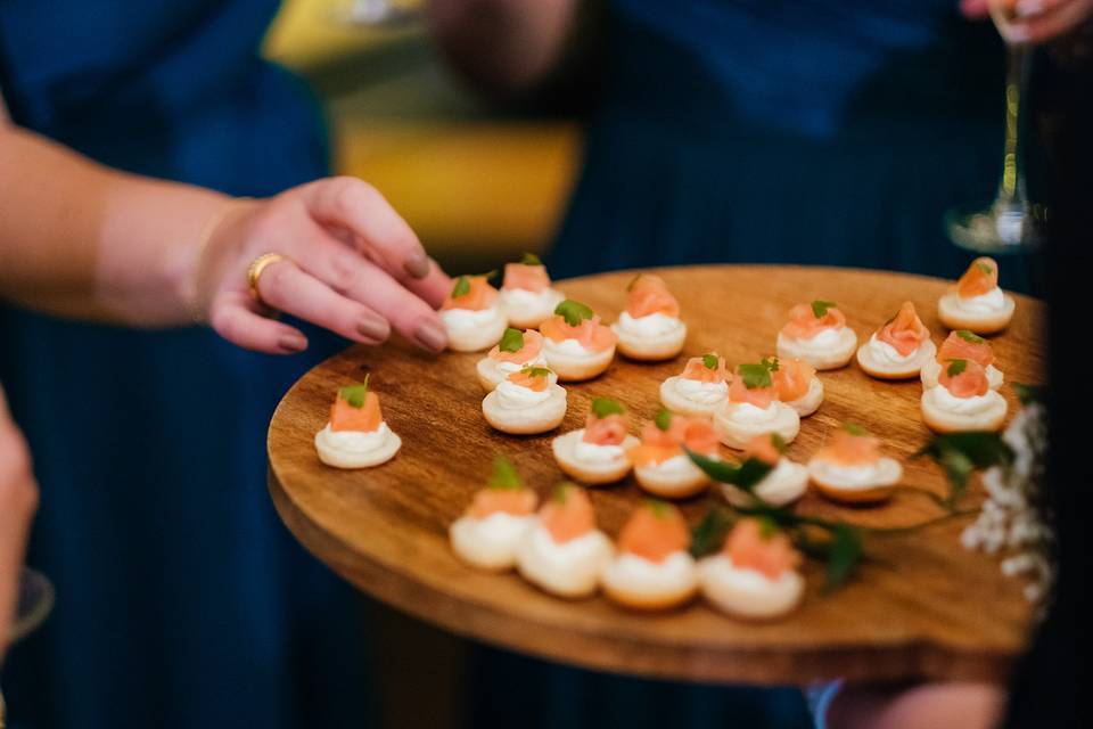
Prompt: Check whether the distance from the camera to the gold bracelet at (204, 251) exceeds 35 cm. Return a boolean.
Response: True

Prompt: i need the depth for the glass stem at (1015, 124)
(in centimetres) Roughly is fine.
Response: It's roughly 104 cm from the lens.

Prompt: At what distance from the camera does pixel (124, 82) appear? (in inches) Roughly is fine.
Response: I'd estimate 40 in.

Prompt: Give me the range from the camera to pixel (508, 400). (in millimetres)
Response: I'd say 756 mm.

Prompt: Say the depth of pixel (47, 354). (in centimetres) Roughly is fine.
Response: Roughly 103 cm from the viewpoint.

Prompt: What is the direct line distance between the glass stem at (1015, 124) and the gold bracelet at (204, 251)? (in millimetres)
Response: Somewhere around 488 mm.

